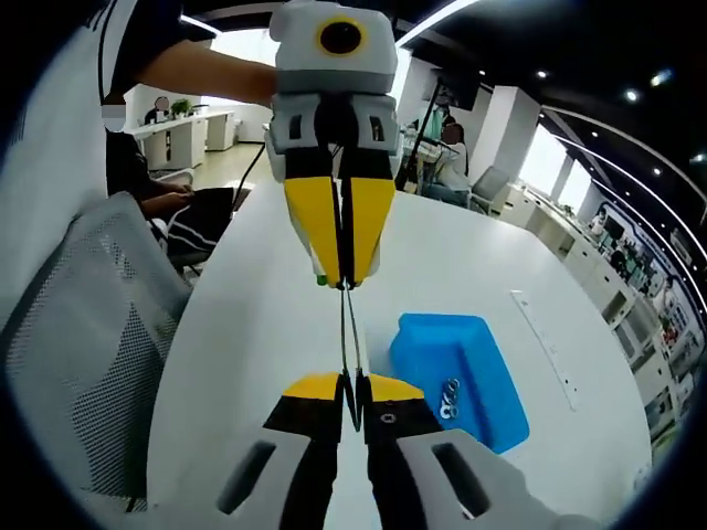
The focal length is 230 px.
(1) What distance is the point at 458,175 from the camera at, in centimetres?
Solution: 201.6 centimetres from the camera.
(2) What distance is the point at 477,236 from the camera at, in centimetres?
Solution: 60.0 centimetres from the camera.
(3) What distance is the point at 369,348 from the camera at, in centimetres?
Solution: 25.6 centimetres from the camera.
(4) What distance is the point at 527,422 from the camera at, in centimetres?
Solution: 14.9 centimetres from the camera.
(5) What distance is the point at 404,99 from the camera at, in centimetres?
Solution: 315.0 centimetres from the camera.
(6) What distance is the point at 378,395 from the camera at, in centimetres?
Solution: 8.5 centimetres from the camera.
